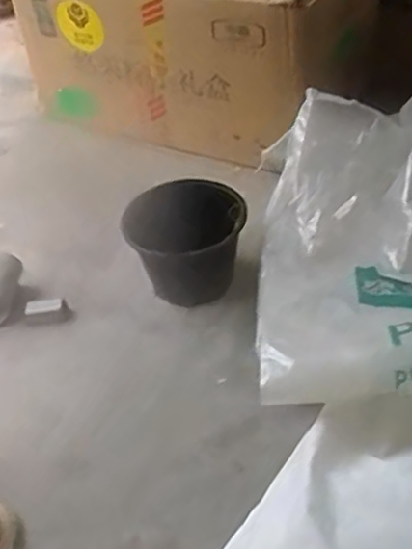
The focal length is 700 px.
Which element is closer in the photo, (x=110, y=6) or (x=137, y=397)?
(x=137, y=397)

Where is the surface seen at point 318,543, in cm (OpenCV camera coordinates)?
(9.7, 23.0, 62.1)

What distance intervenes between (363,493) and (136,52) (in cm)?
81.7

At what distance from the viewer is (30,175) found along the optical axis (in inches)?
50.05

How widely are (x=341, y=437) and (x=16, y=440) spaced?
1.241 ft

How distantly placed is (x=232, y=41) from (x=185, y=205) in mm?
288

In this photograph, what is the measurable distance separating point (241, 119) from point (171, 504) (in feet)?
2.08

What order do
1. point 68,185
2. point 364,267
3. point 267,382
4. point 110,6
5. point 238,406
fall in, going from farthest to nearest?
point 68,185 → point 110,6 → point 364,267 → point 238,406 → point 267,382

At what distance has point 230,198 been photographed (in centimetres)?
96.1

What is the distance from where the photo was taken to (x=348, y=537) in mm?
620

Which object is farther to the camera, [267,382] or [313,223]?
[313,223]

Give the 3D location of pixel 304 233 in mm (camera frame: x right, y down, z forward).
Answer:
(137, -58, 972)

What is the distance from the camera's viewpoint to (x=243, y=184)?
1.21 meters

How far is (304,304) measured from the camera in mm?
856

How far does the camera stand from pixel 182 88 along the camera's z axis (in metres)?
1.17

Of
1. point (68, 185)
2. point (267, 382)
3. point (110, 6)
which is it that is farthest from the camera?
point (68, 185)

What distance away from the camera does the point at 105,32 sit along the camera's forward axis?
117.7cm

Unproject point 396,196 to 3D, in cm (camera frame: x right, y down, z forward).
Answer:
(26.7, -11.0, 96.8)

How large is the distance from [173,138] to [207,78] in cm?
15.8

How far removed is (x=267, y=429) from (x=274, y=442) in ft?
0.06

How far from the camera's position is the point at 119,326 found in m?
0.96

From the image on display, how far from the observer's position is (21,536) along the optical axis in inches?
29.30

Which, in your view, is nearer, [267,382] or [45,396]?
[267,382]
